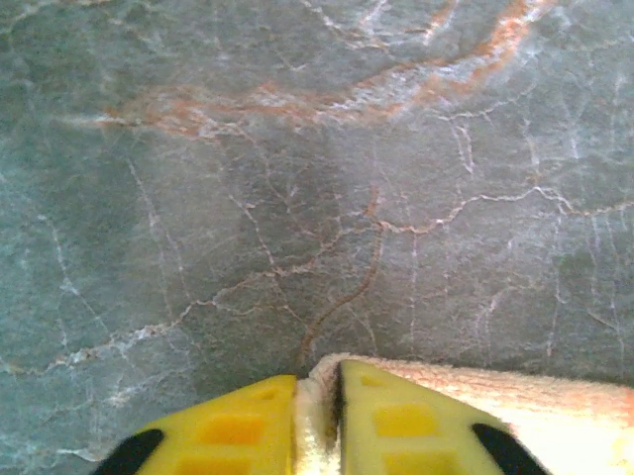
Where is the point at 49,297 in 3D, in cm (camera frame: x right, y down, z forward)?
(-6.0, 1.3, 8.8)

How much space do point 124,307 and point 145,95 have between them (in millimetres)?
47

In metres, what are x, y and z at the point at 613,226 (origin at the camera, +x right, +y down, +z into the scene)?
(0.073, -0.003, 0.093)

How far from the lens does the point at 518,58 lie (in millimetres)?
85

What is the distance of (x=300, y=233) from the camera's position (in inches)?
3.49

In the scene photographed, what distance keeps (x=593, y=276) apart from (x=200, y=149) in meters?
0.098

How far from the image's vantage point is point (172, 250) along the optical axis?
88mm

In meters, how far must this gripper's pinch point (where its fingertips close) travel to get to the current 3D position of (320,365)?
0.004

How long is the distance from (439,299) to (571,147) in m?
0.046

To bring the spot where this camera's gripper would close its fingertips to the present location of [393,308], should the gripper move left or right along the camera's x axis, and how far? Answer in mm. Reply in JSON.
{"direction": "right", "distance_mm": 18}

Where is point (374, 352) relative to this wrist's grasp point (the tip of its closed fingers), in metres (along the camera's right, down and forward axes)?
(0.014, -0.007, 0.001)

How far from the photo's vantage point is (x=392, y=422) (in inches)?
2.82

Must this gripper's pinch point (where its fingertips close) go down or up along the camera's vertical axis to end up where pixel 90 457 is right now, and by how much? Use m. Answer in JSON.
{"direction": "down", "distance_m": 0.019}

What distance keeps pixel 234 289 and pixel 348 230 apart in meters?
0.030

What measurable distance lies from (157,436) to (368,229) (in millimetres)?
58

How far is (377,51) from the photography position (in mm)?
83

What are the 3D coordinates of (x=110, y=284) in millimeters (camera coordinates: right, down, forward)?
(-46, 10, 88)

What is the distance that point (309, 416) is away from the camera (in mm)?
88

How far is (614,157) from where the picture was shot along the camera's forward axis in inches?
3.55

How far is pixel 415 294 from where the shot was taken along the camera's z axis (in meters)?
0.093

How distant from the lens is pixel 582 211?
0.302ft

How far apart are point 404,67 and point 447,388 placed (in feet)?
0.248
